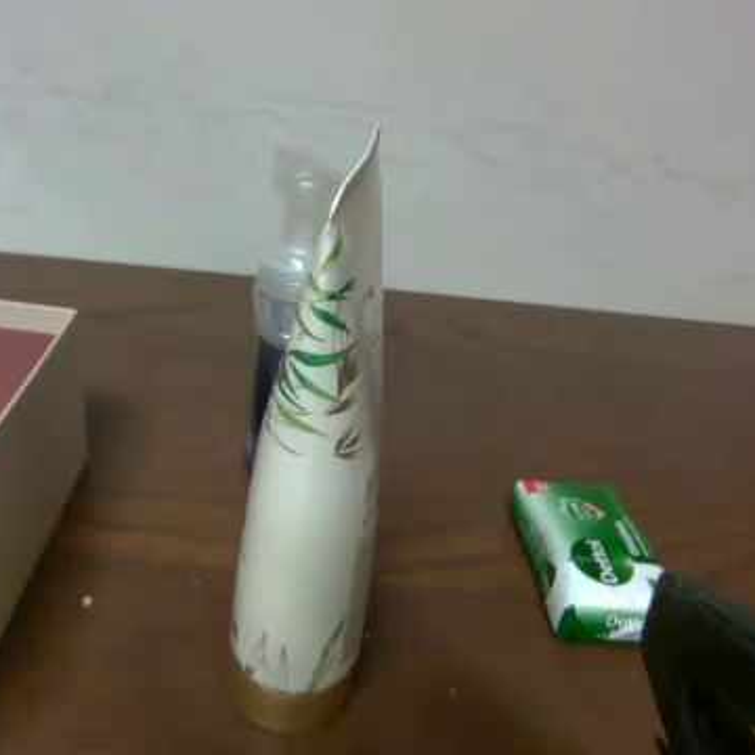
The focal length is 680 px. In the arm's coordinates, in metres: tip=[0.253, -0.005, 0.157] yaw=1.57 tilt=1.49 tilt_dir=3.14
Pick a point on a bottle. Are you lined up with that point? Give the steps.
Bottle: at (282, 284)
Going straight down, the gripper lands: below the picture
Error right in the picture ≈ -0.010 m
Error up in the picture ≈ 0.236 m
Picture right, in the arm's axes = (cos(yaw), sin(yaw)) = (cos(1.57), sin(1.57)) = (0.001, 1.000)
Picture up, in the arm's axes = (-sin(yaw), cos(yaw)) = (-1.000, 0.001)
Move = error right · picture right + error up · picture up = -0.010 · (0.001, 1.000) + 0.236 · (-1.000, 0.001) = (-0.236, -0.010) m
Goal = tip + move = (0.253, -0.005) + (-0.236, -0.010) = (0.017, -0.015) m
Distance to move = √((-0.236)² + (-0.010)²) = 0.236 m
Lined up (within 0.02 m)? 0.236 ≥ 0.02, so no
